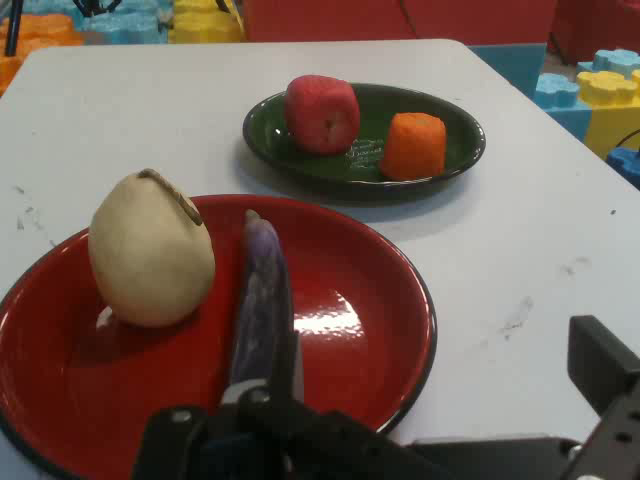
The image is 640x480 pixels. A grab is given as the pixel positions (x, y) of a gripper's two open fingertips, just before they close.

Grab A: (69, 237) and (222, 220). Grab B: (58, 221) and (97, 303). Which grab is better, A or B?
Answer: A

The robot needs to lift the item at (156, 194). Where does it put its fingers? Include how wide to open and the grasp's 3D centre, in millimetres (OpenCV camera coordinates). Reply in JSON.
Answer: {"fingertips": [[76, 244], [220, 221]], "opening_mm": 79, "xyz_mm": [-96, -4, 345]}

